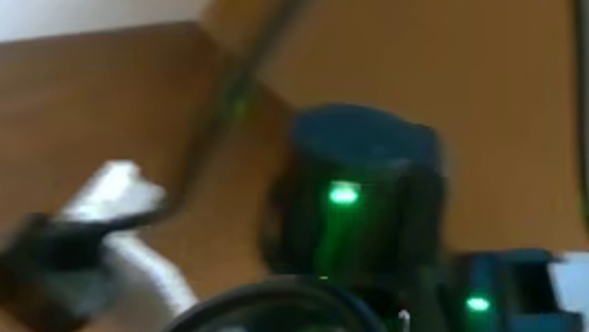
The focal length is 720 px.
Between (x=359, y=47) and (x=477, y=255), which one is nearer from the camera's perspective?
(x=477, y=255)

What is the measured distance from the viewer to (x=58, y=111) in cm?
77.6

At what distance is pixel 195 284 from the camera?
69.5 cm

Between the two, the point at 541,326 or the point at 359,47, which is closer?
the point at 541,326

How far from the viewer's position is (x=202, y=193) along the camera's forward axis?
31.52 inches

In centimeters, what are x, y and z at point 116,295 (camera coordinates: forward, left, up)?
(28.1, 6.4, -4.7)

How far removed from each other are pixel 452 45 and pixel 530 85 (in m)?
0.116

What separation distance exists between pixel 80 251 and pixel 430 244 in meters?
0.135

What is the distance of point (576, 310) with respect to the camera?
30.4cm

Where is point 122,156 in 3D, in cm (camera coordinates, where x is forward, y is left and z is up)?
(77.8, 17.4, 1.2)

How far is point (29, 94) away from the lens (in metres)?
0.771

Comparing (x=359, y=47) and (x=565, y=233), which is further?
(x=359, y=47)

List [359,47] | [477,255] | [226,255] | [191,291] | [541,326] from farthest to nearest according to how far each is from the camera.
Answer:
[359,47]
[226,255]
[191,291]
[477,255]
[541,326]

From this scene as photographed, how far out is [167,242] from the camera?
714 millimetres

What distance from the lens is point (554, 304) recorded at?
31.1cm

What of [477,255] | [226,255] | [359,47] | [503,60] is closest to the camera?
[477,255]

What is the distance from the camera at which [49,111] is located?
768 mm

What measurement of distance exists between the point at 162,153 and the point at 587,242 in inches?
21.52

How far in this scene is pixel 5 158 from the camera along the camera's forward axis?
688mm

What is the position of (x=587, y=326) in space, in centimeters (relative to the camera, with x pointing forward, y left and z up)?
(29.6, -12.5, -6.9)

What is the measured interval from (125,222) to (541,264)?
0.620 ft

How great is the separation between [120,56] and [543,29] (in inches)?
20.89

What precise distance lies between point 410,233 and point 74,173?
494mm
